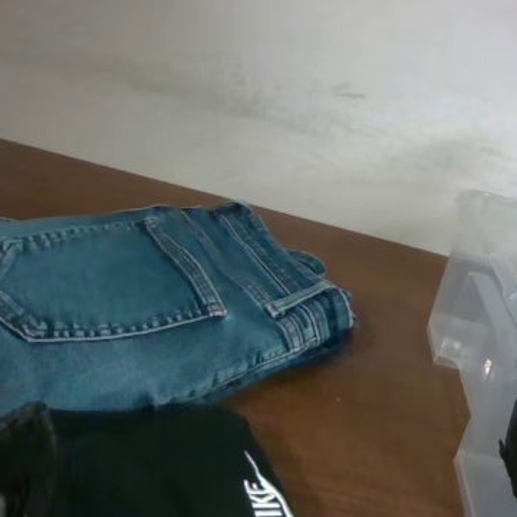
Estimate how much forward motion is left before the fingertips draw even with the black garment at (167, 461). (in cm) around 10 centimetres
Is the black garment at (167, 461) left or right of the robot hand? left
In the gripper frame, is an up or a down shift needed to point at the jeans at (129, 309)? down
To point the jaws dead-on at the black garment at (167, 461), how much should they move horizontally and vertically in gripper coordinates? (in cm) left: 6 centimetres / down: 13 centimetres
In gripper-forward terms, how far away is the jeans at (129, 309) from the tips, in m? around 0.19 metres
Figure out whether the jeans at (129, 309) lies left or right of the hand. left
